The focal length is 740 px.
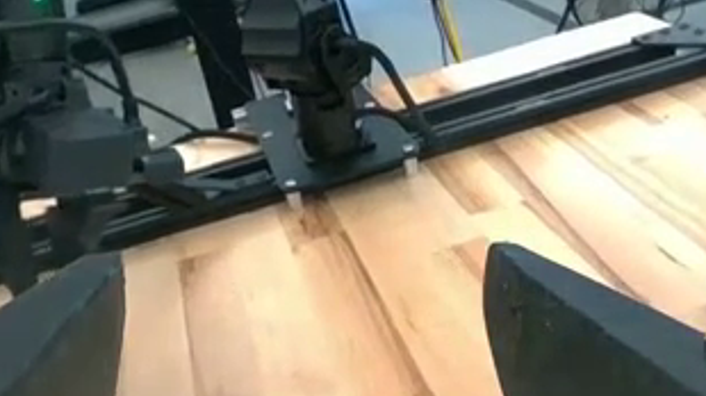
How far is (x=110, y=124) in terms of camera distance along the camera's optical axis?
387mm

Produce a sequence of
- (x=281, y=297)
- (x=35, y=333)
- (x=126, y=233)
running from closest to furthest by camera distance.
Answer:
1. (x=35, y=333)
2. (x=281, y=297)
3. (x=126, y=233)

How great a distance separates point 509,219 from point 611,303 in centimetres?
50.3

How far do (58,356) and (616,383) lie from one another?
57mm

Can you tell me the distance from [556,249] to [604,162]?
0.396ft

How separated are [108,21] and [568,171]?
0.779m

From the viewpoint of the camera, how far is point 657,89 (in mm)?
717

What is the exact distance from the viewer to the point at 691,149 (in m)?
0.627

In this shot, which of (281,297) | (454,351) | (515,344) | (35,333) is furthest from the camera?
(281,297)

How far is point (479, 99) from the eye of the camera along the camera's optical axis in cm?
73.4

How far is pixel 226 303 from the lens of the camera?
55.2 cm

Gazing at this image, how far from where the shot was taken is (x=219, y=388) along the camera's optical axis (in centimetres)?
47.8

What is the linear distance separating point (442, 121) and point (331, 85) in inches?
5.56

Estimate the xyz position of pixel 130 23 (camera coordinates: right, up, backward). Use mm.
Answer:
(-348, 272, -1107)

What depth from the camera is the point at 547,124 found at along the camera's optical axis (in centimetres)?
69.9

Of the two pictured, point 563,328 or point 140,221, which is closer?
point 563,328

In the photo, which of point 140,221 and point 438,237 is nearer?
point 438,237

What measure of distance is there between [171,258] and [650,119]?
1.405 ft

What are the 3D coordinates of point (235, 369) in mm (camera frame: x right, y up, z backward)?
(-79, -114, -490)

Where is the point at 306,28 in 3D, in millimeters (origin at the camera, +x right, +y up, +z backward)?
(-39, 136, -586)

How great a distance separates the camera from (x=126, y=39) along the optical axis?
1117 millimetres

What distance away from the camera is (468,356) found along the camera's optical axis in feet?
1.546

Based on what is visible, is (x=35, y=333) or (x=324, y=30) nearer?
(x=35, y=333)
